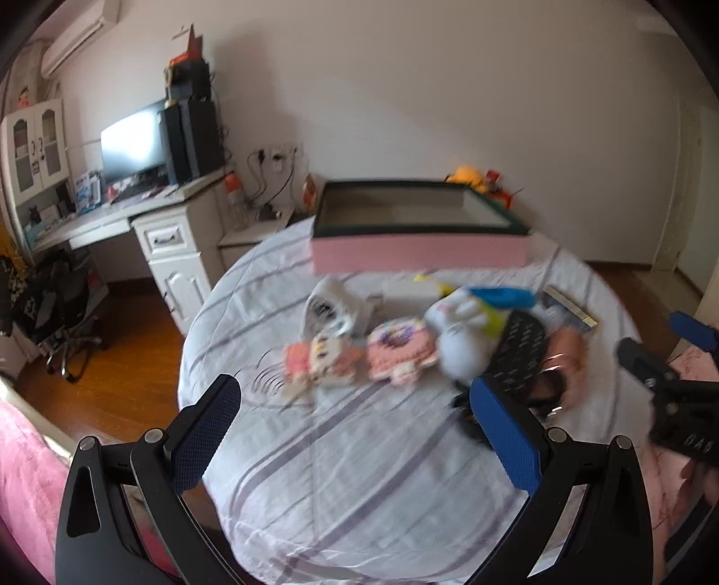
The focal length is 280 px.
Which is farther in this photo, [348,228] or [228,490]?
[348,228]

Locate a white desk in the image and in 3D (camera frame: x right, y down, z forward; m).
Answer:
(133,212), at (-0.854, -0.327, 0.794)

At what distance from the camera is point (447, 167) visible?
1249mm

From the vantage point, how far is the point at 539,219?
1395mm

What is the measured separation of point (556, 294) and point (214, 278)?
1145 millimetres

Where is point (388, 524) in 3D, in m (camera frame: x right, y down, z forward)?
(0.019, 0.121, 0.109)

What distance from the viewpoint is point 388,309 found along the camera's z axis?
235 mm

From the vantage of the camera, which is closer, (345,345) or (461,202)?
(345,345)

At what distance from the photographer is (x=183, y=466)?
5.9 centimetres

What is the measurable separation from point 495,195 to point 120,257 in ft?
7.962

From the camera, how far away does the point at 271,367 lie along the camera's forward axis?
0.205m

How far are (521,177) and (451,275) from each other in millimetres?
1423

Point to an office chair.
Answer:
(59, 310)

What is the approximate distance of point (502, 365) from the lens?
0.596ft

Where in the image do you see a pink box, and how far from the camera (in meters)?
[420,254], 0.295 meters

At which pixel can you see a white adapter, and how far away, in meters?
(325, 310), 0.231 meters

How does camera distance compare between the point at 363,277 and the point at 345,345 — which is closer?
the point at 345,345

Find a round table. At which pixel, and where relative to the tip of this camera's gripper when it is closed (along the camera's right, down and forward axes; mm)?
[341, 485], offset (-6, 72, 0)

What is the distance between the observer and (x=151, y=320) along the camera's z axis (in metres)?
1.335

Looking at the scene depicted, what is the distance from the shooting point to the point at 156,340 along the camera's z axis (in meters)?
1.205

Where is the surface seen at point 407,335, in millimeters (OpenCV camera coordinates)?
(41, 29, 200)

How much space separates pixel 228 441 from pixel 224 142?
1430 mm
